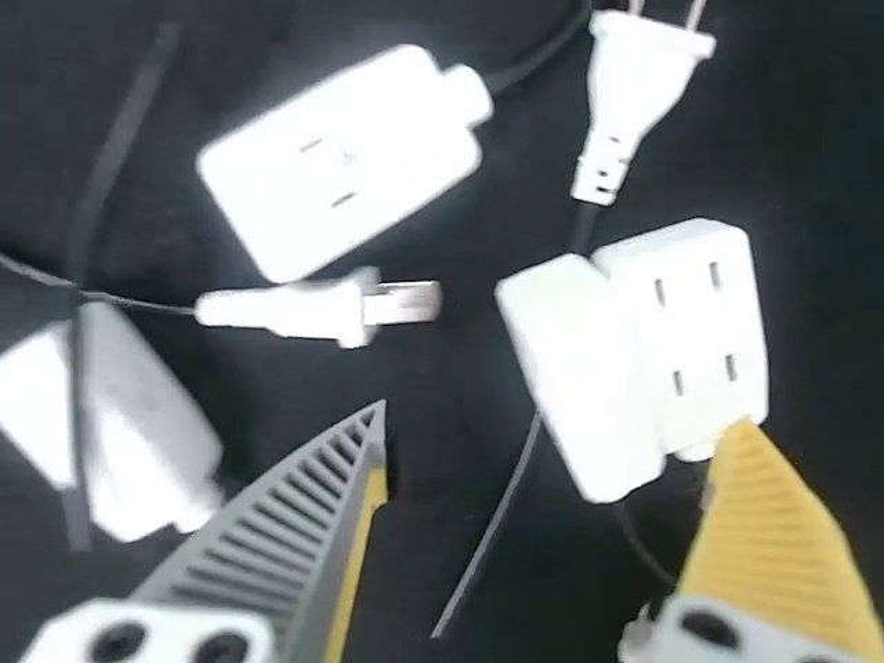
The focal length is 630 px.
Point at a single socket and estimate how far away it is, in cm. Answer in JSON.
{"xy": [346, 154], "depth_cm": 12.0}
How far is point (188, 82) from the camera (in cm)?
13.6
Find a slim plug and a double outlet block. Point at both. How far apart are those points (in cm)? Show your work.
Slim plug: pixel (297, 311), depth ≈ 13.4 cm
Double outlet block: pixel (684, 325), depth ≈ 13.4 cm
Difference in the image plane ≈ 8.2 cm
Depth difference = 13.4 - 13.4 = 0.0 cm
Straight-line distance = √(difference in the image plane² + depth difference²) = √(8.2² + 0.0²) = 8.2 cm
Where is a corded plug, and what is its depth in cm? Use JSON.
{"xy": [638, 76], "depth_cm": 12.8}
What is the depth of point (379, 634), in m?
0.18
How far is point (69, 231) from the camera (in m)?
0.14
